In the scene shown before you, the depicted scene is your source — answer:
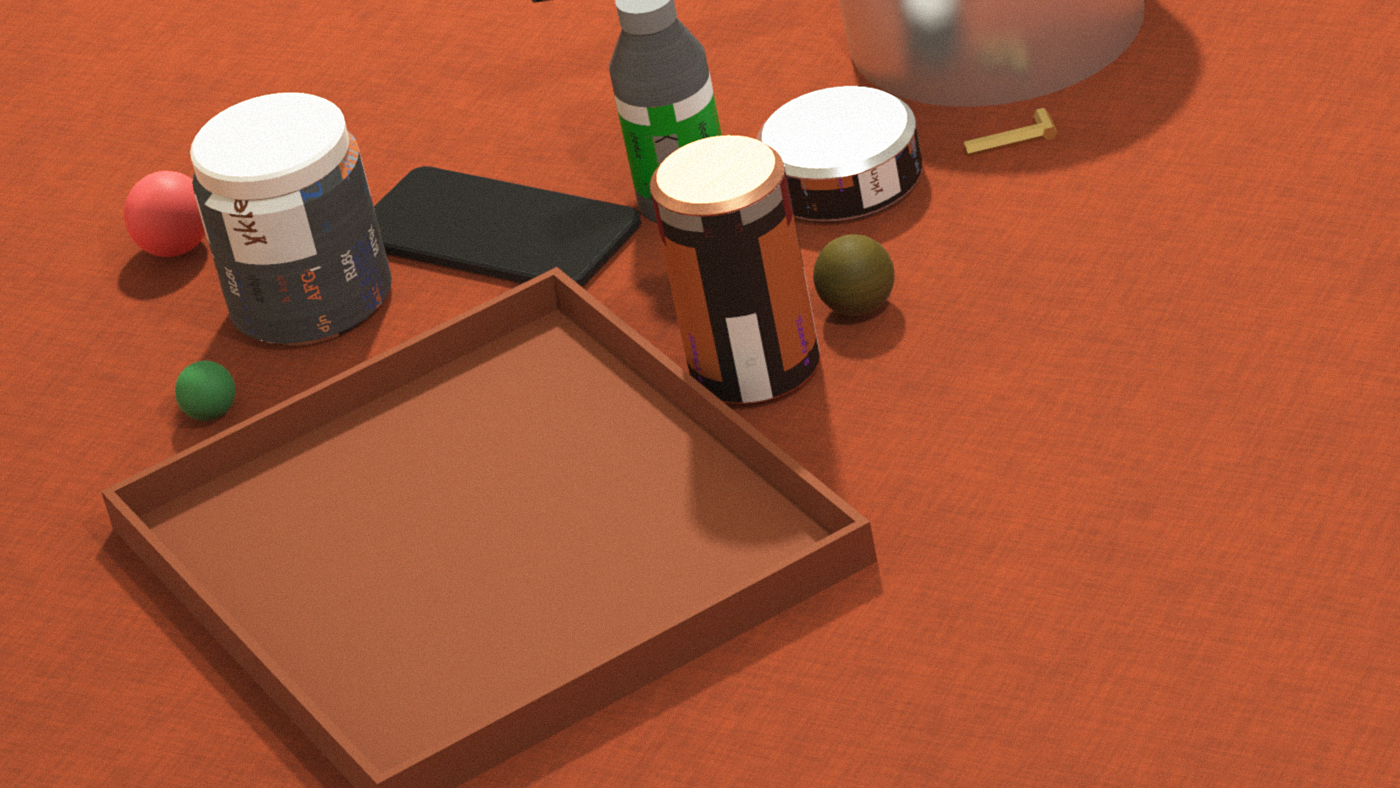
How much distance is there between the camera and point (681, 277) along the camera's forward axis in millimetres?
2070

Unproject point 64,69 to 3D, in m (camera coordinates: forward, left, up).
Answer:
(2.491, 0.372, 0.190)

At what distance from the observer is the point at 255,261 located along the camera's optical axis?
2.18 meters

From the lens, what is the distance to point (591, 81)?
238.0 cm

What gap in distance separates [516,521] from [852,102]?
1.100 feet

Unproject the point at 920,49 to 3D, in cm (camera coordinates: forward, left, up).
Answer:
(228.0, -11.8, 18.5)

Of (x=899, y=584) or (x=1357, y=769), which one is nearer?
(x=1357, y=769)

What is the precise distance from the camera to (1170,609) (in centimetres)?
192.6

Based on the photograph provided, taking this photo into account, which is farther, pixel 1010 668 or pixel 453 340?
pixel 453 340

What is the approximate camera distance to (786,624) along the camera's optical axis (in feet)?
6.44

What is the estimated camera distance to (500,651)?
1.98 m

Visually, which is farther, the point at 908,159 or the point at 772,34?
the point at 772,34

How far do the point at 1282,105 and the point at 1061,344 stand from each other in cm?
22.8

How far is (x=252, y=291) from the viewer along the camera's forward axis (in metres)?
2.20

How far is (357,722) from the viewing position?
1.96 metres

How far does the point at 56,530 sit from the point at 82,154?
0.35 m

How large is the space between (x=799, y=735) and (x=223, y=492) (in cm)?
37.1
